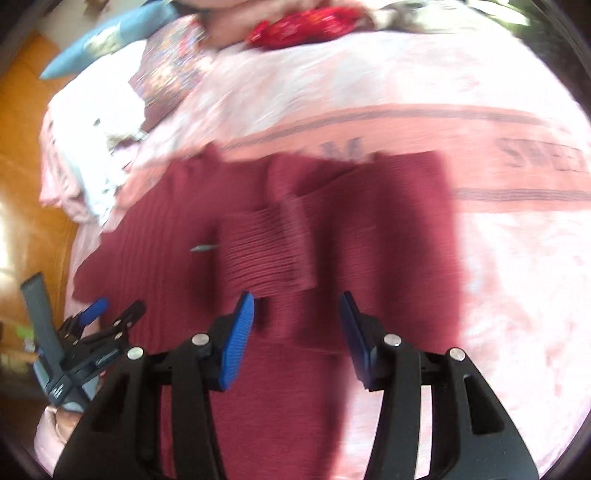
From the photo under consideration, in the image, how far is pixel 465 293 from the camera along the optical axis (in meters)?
0.142

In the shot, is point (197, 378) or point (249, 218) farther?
point (249, 218)

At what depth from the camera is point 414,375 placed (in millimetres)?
55

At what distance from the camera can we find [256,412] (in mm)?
169

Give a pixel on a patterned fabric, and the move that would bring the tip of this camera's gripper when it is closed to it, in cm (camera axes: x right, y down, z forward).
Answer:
(170, 70), offset (-26.6, -39.8, 18.6)

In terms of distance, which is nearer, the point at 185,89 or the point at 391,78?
the point at 391,78

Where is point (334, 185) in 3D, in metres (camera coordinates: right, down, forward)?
(0.031, -0.048, 0.185)

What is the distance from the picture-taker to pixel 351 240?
0.525 ft

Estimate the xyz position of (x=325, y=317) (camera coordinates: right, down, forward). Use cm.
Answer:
(2.0, 5.3, 15.5)

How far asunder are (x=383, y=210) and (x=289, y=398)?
17.2 centimetres

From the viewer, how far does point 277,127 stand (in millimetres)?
277

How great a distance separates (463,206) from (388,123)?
0.122 m

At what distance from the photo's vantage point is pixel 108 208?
1.468ft

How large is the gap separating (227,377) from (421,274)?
4.86 inches

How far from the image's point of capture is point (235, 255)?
0.186m

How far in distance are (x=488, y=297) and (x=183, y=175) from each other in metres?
0.394

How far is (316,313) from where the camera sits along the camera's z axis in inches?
6.30

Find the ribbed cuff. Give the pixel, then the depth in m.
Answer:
(266, 254), 0.178 m
